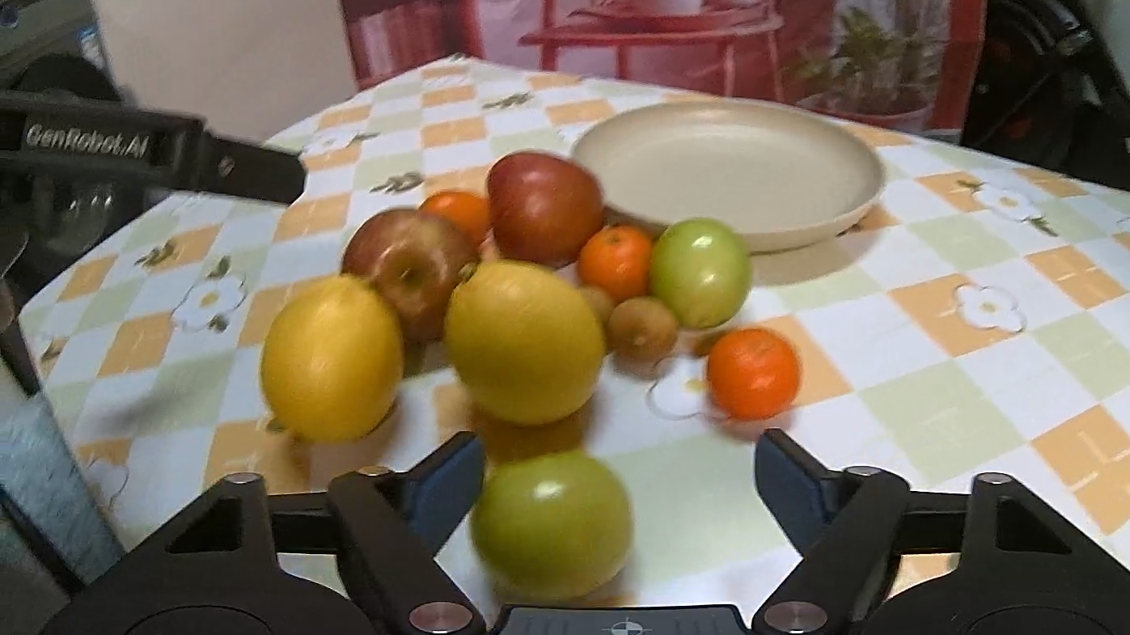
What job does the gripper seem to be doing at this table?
Probably picking up fruit
How wide is the thing seen at <753, 374> where the fingers would close on it? No need to be exact.
0.04 metres
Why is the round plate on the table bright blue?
It isn't blue; it's beige.
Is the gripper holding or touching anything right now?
Its jaws are open around a green fruit, but they don't seem to be gripping it.
